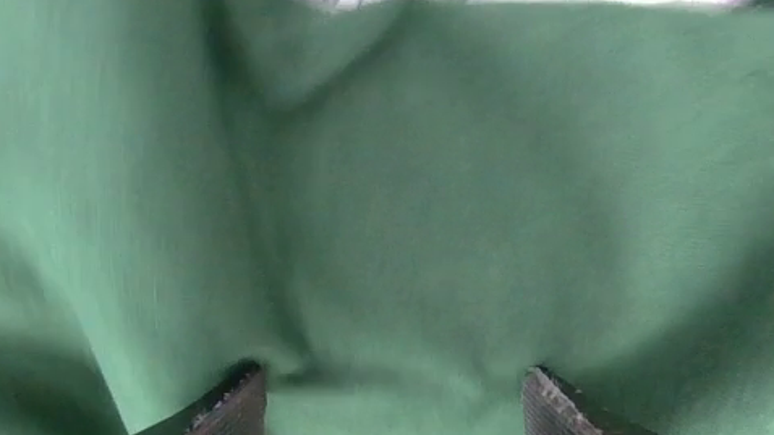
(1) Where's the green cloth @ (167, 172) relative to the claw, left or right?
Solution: left
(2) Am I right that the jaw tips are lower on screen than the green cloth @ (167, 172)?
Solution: yes
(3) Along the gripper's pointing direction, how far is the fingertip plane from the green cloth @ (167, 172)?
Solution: about 15mm
